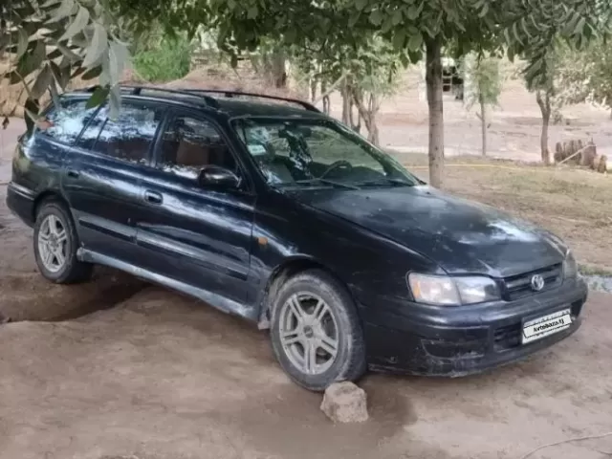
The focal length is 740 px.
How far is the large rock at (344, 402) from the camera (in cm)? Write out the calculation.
Edges: (320, 403), (367, 403)
True size ≈ 25.1 cm
Size in pixels = 367 - 320 = 47 px
Depth = focal length · true size / size in pixels = 740 · 25.1 / 47 = 395.2 cm
